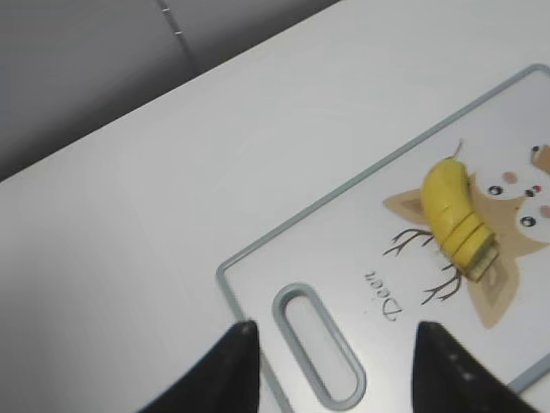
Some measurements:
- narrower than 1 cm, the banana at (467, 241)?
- No
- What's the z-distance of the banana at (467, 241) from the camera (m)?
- 0.369 m
